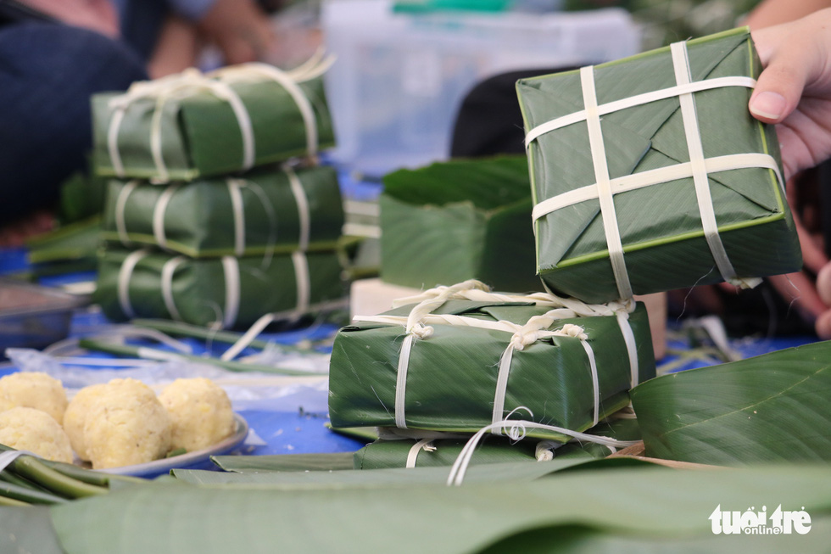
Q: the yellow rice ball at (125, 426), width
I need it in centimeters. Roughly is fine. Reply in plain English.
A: That'd be about 5 cm.
